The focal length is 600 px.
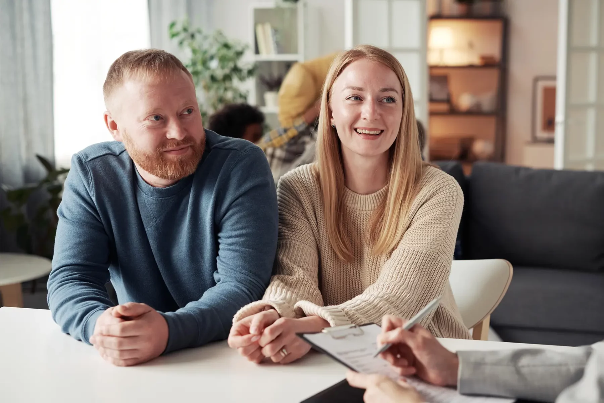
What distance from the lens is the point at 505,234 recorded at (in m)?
2.93

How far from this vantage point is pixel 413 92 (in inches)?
166

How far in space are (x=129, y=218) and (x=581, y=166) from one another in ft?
12.5

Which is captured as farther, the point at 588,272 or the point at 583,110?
the point at 583,110

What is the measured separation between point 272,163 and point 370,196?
183 cm

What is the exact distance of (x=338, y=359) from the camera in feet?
2.67

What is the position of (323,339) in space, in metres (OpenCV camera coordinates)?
(0.03, 0.20, 0.86)

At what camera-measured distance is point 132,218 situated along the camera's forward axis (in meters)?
1.27

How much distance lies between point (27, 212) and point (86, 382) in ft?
10.8

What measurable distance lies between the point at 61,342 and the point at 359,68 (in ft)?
2.72

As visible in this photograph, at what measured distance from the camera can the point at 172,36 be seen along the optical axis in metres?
4.48

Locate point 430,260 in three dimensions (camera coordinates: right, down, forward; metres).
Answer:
(0.26, 0.12, 1.22)

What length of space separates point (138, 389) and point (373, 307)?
1.49ft

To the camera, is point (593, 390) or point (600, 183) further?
point (600, 183)

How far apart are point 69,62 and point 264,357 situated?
3.58 meters

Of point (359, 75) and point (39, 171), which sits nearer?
point (359, 75)

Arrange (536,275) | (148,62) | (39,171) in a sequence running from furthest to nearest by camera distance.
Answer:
1. (39,171)
2. (536,275)
3. (148,62)

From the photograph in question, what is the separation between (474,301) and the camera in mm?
1602

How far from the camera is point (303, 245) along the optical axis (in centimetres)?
134

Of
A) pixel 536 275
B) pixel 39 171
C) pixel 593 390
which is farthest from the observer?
pixel 39 171

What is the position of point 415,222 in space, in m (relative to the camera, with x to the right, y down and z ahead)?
(0.25, 0.05, 1.32)

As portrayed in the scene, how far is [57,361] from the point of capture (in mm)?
984

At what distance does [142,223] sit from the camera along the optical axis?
4.17ft
